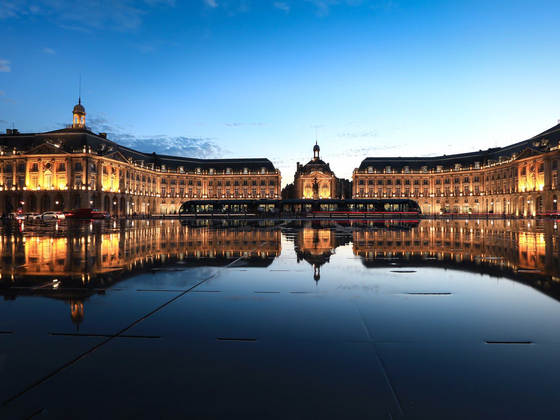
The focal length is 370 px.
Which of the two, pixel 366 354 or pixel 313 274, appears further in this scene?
pixel 313 274

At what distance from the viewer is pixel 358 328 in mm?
4600

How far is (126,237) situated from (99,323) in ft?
53.5

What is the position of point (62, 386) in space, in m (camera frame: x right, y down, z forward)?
(-1.78, 1.45, 3.20)

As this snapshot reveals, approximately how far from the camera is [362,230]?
2602 cm

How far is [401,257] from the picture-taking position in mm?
11155

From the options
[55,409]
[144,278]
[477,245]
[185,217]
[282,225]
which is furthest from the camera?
[185,217]

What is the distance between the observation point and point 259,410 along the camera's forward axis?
2754mm

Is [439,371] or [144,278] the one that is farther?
[144,278]

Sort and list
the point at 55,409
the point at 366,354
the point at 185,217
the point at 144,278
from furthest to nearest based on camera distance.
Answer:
the point at 185,217 > the point at 144,278 > the point at 366,354 > the point at 55,409

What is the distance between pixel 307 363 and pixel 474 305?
3.39 metres

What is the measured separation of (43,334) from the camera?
15.0ft

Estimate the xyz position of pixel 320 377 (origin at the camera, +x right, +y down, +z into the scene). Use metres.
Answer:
(0.36, 1.47, 3.26)

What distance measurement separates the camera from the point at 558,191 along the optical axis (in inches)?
2974

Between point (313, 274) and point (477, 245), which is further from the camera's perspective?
point (477, 245)

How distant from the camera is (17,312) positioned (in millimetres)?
5526

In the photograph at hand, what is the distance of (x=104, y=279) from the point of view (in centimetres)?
801

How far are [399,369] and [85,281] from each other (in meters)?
6.67

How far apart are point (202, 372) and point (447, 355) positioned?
7.82 ft

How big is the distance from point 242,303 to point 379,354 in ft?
8.85

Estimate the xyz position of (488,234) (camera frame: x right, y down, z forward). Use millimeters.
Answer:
(12712, 1524, 21900)

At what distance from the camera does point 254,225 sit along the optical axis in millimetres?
34120

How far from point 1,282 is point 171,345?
5.64m
